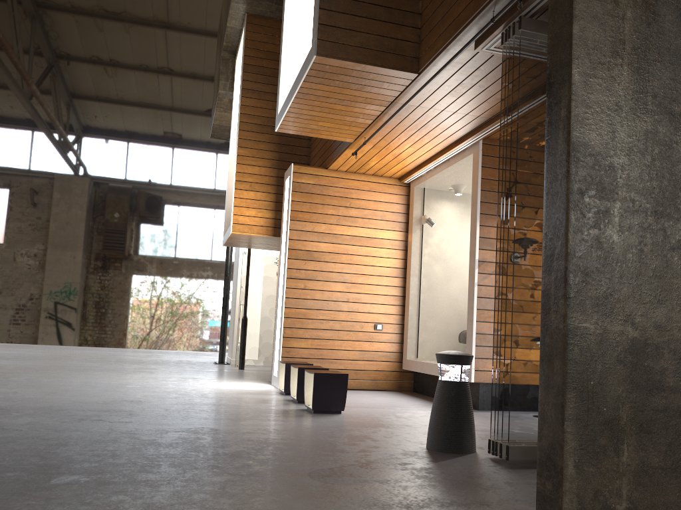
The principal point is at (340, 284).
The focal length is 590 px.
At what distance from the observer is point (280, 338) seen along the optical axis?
26.1ft

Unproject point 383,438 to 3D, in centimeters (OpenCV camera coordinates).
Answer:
(33, 117, 447)

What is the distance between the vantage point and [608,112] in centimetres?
212

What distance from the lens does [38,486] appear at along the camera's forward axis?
2.72 metres

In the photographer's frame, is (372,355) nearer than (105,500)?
No

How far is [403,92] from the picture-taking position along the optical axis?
5.53m

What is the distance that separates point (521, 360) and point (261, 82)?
703cm

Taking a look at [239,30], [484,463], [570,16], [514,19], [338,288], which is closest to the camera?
[570,16]

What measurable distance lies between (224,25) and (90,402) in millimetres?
7565

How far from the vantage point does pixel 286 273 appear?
8.00 meters

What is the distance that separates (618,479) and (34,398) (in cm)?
536

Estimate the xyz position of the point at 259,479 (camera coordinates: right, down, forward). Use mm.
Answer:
(-424, 1014, 3063)

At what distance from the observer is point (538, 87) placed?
4006 millimetres

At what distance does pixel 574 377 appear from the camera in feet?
6.59

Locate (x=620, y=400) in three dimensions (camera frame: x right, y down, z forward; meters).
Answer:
(0.97, 0.40, 2.05)

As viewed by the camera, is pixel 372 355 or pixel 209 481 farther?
pixel 372 355

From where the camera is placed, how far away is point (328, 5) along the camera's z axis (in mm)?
4955

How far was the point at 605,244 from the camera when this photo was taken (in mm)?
2078

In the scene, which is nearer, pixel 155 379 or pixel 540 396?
pixel 540 396

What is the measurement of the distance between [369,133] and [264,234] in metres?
3.03

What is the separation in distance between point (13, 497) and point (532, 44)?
4008 mm

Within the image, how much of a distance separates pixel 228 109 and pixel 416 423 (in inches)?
330

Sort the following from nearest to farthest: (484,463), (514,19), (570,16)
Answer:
(570,16) → (484,463) → (514,19)
